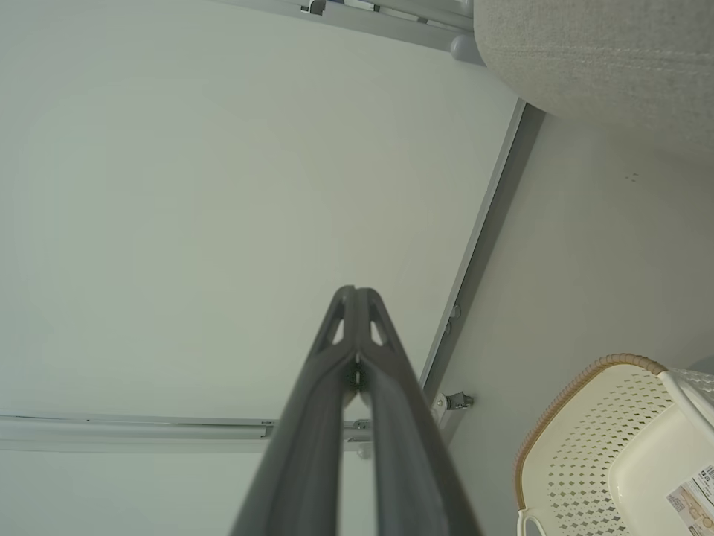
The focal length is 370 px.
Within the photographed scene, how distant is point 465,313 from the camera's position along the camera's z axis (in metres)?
0.97

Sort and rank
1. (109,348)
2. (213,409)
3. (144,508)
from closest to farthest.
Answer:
1. (144,508)
2. (109,348)
3. (213,409)

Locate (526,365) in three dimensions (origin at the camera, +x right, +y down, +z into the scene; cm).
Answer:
(33.4, 19.3, 72.5)

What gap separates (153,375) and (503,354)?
83.5cm

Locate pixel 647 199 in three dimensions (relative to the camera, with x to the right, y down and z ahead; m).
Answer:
(0.409, -0.096, 0.516)

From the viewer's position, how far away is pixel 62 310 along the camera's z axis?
767 mm

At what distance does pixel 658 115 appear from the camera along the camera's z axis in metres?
0.20

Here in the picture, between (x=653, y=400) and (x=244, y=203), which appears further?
(x=244, y=203)

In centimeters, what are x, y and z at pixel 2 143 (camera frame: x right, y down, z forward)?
(-63.1, -22.3, 60.0)

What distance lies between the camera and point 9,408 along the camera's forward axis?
2.862 ft

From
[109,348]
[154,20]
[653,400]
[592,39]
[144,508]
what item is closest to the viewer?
[592,39]

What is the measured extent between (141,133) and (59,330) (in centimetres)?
50.7

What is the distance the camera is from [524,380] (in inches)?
28.76

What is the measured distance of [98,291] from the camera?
76.0 centimetres

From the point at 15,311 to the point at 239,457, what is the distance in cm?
60.0

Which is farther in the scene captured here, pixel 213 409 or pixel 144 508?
pixel 213 409

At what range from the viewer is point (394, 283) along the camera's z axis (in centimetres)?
85.7

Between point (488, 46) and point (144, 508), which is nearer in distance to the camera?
point (488, 46)

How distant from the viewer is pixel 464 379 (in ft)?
3.10

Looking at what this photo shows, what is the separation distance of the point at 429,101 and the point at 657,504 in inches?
27.22

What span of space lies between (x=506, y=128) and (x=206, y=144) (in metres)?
0.58

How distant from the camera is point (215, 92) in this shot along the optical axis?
0.62 meters

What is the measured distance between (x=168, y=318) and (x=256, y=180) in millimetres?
388
